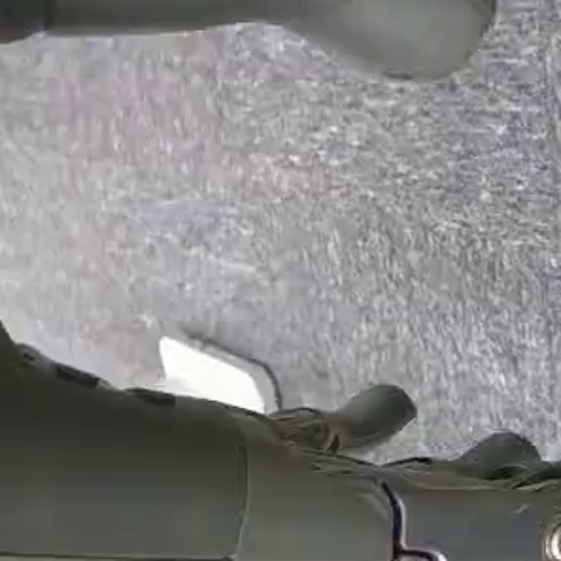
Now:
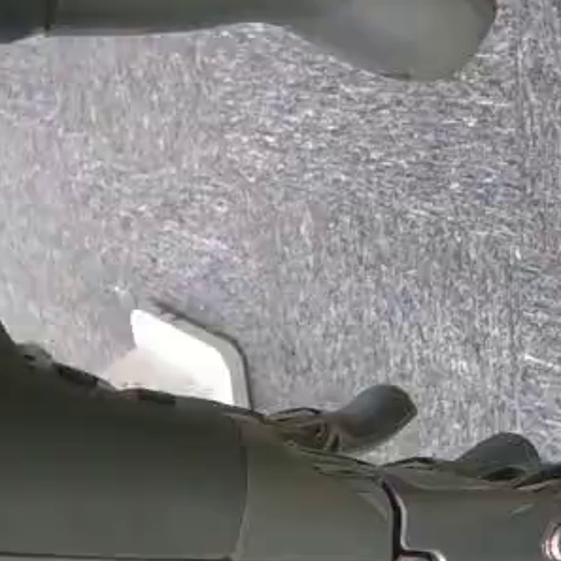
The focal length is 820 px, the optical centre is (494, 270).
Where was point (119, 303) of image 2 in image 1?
[147, 331]
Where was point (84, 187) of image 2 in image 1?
[108, 218]
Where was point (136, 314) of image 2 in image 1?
[165, 342]
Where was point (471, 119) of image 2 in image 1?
[500, 127]
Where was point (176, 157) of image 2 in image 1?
[200, 182]
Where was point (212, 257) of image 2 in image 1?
[239, 281]
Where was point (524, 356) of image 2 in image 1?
out of view
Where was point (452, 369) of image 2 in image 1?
[489, 383]
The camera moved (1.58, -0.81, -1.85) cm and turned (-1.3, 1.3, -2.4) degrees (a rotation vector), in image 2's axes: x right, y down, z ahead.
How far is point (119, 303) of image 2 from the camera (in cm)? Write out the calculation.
Match in image 1: (147, 331)
Lens distortion: small
Corrected for the turn = (147, 331) rotated by (1.3, -1.3, 2.4) degrees = (123, 298)
Shift in y = 298 - 303 = -5 px, too small to triangulate
Depth by eye: about 138.9 cm
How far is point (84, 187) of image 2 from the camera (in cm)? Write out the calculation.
Match in image 1: (108, 218)
Lens distortion: small
Corrected for the turn = (108, 218) rotated by (1.3, -1.3, 2.4) degrees = (87, 182)
Shift in y = 182 - 187 = -5 px, too small to triangulate
Depth by eye: about 134.6 cm
